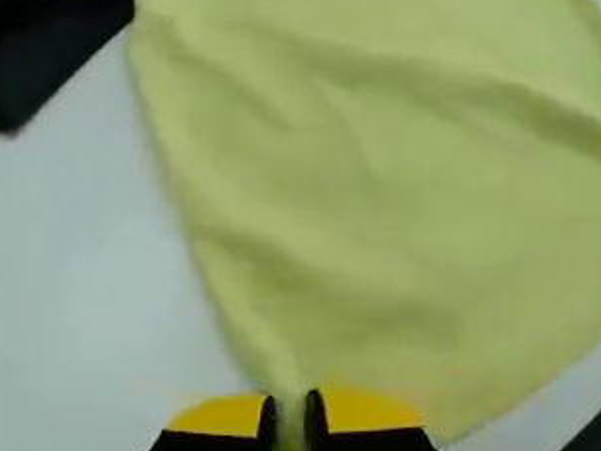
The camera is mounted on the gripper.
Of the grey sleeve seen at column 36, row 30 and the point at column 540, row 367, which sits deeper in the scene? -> grey sleeve seen at column 36, row 30
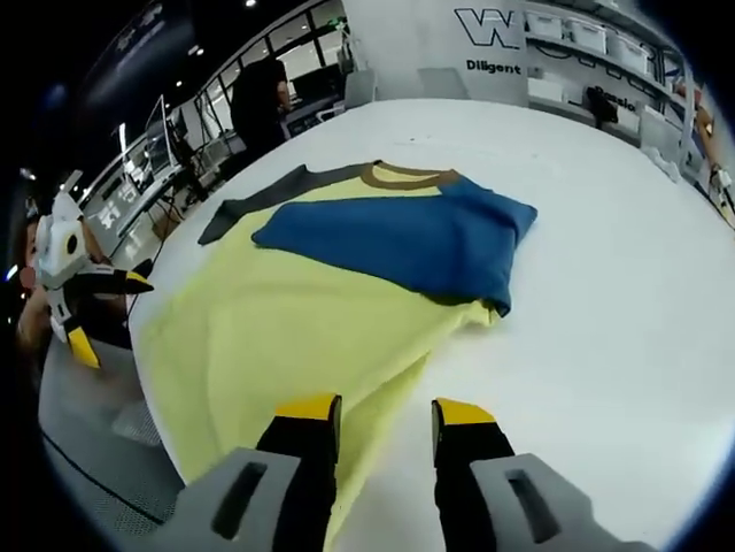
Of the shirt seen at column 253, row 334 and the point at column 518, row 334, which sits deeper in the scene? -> shirt seen at column 253, row 334
